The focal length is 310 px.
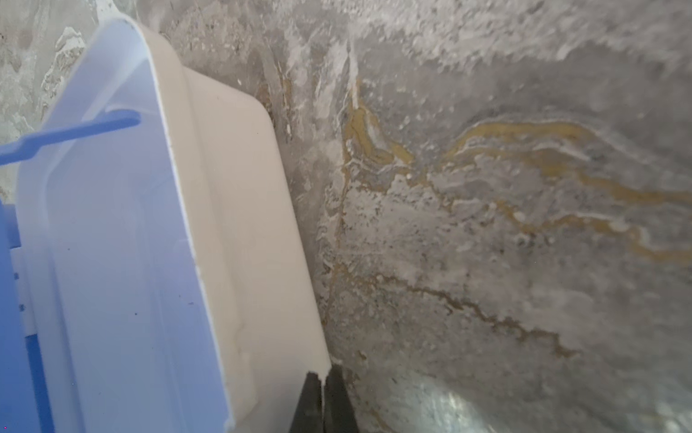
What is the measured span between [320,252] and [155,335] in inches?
4.84

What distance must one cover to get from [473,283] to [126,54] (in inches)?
5.10

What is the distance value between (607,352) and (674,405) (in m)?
0.01

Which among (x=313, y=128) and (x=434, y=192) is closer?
(x=434, y=192)

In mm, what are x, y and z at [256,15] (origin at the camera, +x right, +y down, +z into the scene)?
(-40, -82, 129)

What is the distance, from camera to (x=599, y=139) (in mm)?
80

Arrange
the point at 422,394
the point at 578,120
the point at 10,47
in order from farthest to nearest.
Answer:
the point at 10,47, the point at 422,394, the point at 578,120

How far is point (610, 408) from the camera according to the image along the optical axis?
0.276 feet

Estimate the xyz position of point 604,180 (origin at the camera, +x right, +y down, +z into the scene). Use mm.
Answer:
(62, -8, 81)

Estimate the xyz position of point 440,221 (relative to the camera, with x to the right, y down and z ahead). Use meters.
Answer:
(0.029, 0.002, 0.100)

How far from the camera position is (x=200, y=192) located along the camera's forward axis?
0.08 meters

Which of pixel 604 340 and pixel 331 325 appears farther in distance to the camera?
pixel 331 325

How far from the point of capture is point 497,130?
90 millimetres

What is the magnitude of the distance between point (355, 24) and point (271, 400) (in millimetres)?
117

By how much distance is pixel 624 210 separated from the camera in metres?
0.08

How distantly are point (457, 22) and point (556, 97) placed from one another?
34 mm

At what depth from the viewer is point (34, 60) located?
0.27 metres

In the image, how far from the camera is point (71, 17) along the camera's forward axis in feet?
0.73

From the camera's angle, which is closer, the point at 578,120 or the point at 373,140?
the point at 578,120

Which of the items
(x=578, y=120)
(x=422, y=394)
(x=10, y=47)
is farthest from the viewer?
(x=10, y=47)

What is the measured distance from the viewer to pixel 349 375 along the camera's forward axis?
122 millimetres

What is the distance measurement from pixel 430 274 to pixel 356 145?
0.05 metres

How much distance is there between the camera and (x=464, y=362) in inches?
3.95
